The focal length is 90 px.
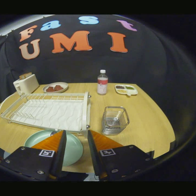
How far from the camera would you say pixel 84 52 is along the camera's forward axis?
2.048 feet

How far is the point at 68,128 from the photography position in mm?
322

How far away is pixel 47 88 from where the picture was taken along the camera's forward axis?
0.624 m

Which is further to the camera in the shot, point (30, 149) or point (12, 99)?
point (12, 99)

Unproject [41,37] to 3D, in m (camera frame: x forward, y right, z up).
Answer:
(0.504, -0.436, 0.644)

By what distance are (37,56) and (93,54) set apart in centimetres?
51.1

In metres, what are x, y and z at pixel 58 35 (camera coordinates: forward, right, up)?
(0.518, -0.277, 0.624)

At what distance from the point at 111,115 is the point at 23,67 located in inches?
38.28

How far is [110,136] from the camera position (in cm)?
30.6

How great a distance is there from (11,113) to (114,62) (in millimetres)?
868

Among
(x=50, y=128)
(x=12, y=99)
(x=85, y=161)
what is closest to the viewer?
(x=85, y=161)

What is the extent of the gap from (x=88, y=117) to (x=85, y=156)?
0.623 ft

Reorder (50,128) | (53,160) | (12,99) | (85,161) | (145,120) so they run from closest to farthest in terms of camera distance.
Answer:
(53,160) < (85,161) < (50,128) < (145,120) < (12,99)

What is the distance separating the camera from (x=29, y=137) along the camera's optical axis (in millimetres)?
218

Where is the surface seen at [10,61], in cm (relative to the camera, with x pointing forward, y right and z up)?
(56.5, -94.9, 53.1)

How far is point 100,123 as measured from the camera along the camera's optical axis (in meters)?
0.368

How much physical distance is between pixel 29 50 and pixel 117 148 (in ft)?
3.278

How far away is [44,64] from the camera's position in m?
0.658

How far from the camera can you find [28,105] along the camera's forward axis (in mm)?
427

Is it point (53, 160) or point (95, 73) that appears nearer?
point (53, 160)

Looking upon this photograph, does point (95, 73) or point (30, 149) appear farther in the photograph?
point (95, 73)

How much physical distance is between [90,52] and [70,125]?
621 millimetres

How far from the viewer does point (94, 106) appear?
47.0 cm
